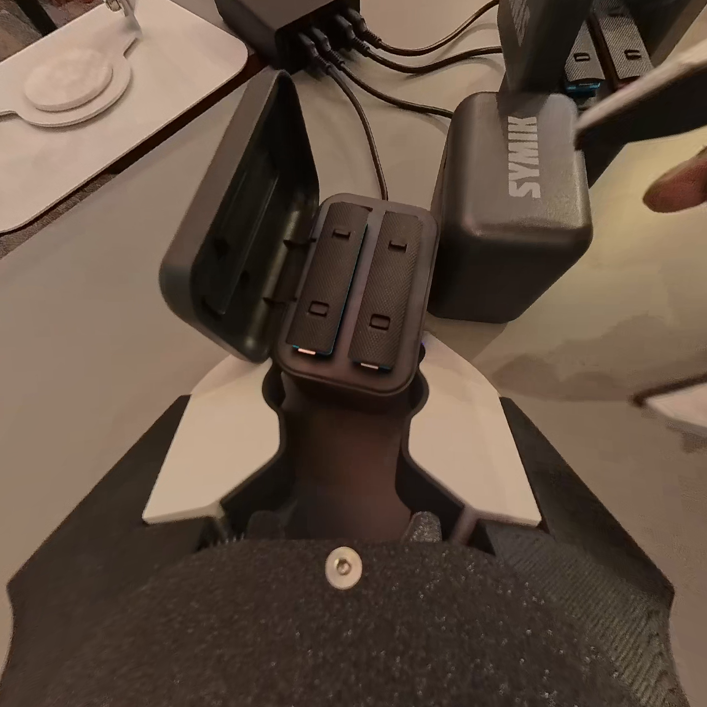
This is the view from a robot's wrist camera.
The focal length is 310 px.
Prompt: distance the black power hub at (284, 26) and the open charger at (351, 370)
[A] 24.5cm [B] 15.1cm
Response: [A]

Prompt: Estimate how far from the lens the open charger at (351, 370) is.
[A] 6.2cm [B] 9.7cm
Response: [B]

Prompt: How far is the black power hub at (284, 26) from where the picture was taken?
[A] 20.1cm [B] 76.9cm [C] 39.3cm [D] 10.3cm
Response: [A]

